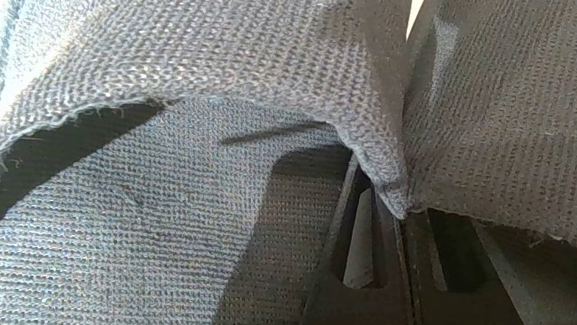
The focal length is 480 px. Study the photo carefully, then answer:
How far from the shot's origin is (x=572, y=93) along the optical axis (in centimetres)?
11.0

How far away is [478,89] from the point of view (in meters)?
0.12

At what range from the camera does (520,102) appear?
0.11 metres

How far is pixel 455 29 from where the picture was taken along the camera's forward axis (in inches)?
5.35

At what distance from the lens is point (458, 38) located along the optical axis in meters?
0.13

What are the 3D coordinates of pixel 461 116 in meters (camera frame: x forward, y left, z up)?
(0.117, -0.044, 0.012)

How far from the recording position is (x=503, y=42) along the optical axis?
0.12m

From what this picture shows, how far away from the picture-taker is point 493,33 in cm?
12.8

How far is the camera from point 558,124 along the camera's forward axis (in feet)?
0.35

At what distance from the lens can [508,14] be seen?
12.9 centimetres
